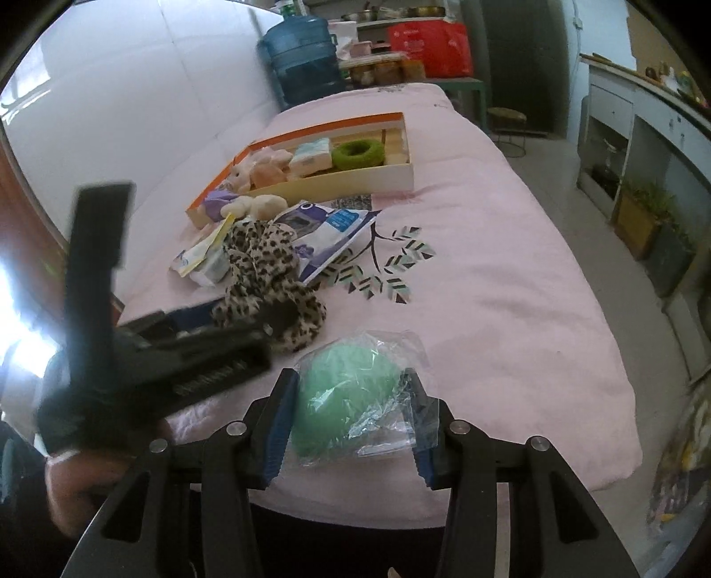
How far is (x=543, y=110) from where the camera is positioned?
1.302m

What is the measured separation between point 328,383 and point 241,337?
0.152 feet

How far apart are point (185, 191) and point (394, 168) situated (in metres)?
0.422

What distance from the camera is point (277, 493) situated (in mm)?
122

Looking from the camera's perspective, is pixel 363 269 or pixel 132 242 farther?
pixel 132 242

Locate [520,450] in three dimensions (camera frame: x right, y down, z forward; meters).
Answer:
(0.054, 0.047, 0.066)

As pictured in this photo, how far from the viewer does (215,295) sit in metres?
0.235

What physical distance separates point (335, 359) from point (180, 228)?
0.398m

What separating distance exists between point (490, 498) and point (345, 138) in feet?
1.617

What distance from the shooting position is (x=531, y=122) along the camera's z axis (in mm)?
1409

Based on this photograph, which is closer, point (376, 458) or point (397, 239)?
point (376, 458)

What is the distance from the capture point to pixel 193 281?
0.261 metres

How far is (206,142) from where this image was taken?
484mm

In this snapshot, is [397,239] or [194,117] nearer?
[397,239]

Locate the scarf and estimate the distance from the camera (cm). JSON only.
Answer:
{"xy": [267, 271], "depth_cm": 18.3}

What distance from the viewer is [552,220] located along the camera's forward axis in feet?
2.997

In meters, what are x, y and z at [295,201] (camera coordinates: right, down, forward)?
(-0.063, -0.116, 0.291)

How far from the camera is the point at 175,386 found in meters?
0.090

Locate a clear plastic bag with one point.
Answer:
[347,391]
